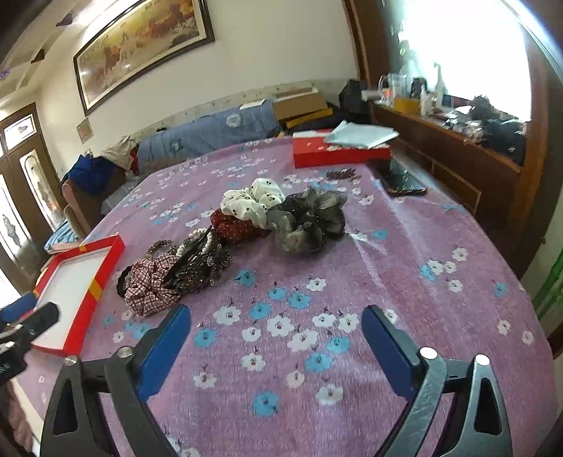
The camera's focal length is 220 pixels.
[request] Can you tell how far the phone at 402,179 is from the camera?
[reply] In this image, the depth of the phone at 402,179 is roughly 37 centimeters.
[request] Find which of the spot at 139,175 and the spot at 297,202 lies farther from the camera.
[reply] Given the spot at 139,175 and the spot at 297,202, the farther one from the lens is the spot at 139,175.
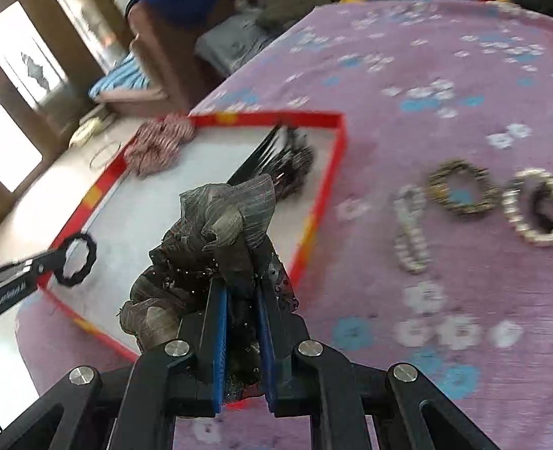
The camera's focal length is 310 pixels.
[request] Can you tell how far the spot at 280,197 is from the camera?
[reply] In this image, the depth of the spot at 280,197 is roughly 26 centimeters.
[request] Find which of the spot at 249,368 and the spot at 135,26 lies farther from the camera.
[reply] Given the spot at 249,368 and the spot at 135,26, the farther one from the lens is the spot at 135,26.
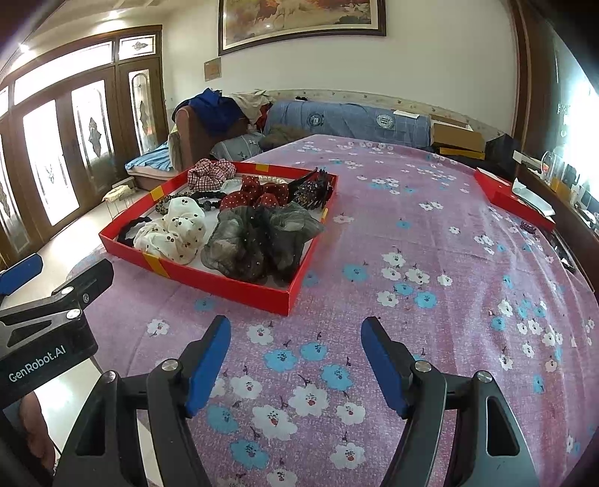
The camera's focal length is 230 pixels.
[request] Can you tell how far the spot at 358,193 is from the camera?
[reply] In this image, the depth of the spot at 358,193 is roughly 37 centimeters.
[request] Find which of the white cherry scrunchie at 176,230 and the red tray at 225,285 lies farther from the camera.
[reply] Given the white cherry scrunchie at 176,230 and the red tray at 225,285, the farther one from the lens is the white cherry scrunchie.
